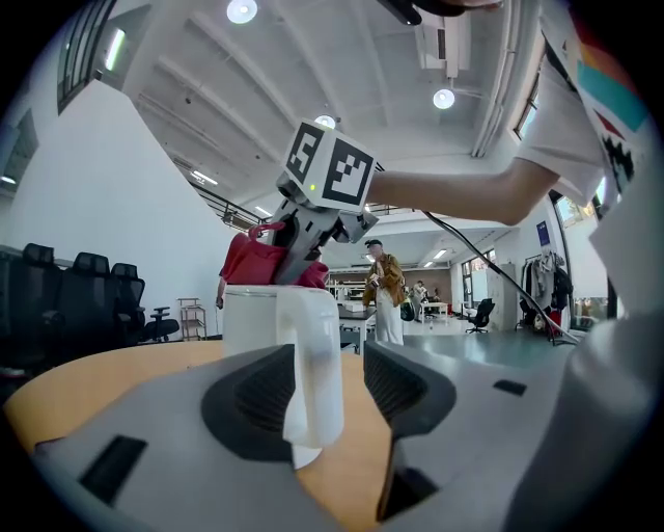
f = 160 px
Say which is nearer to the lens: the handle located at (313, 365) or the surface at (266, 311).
handle located at (313, 365)
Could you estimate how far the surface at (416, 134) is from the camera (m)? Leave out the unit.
3.09
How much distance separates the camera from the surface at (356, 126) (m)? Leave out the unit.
3.30
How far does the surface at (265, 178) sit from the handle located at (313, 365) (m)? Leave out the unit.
5.91
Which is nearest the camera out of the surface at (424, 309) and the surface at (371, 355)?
surface at (371, 355)
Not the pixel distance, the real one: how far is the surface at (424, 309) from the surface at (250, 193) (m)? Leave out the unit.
7.17
